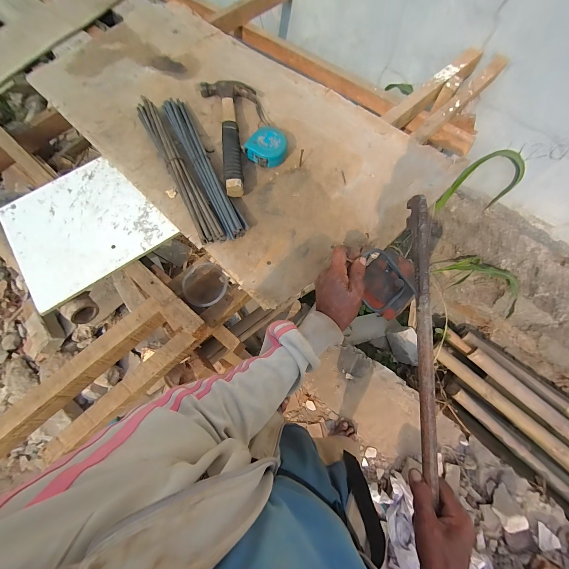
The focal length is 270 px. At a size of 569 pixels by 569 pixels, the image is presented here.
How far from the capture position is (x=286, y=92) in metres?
0.665

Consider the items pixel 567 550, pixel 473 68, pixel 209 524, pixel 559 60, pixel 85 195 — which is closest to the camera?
pixel 209 524

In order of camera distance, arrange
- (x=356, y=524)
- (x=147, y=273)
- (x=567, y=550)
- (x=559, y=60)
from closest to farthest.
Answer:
(x=356, y=524) → (x=147, y=273) → (x=559, y=60) → (x=567, y=550)

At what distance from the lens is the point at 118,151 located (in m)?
0.616

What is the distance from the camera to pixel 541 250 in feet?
3.715

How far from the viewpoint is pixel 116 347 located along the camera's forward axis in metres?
0.518

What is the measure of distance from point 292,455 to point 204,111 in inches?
29.69

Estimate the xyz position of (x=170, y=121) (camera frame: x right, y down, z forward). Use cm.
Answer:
(-25.9, -37.1, 61.4)

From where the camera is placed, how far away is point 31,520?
0.139m

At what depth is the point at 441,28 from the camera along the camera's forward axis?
84.7cm

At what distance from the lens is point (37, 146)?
0.898 meters

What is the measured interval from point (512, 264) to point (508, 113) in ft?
2.081

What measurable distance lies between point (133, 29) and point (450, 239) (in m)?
1.450

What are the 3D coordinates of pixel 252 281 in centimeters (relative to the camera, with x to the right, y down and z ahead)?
(-5.8, -0.5, 48.7)

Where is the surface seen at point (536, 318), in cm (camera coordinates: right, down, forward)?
(117.9, 15.8, 126.9)

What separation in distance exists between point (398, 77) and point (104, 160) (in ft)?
3.560

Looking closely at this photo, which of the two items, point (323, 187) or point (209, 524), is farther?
point (323, 187)

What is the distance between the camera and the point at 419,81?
3.218 ft

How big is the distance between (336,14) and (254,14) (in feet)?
1.030

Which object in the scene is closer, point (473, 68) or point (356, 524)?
point (356, 524)

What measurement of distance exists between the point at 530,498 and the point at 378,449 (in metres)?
0.632

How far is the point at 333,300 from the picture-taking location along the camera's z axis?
409mm

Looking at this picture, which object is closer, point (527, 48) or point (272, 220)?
point (272, 220)
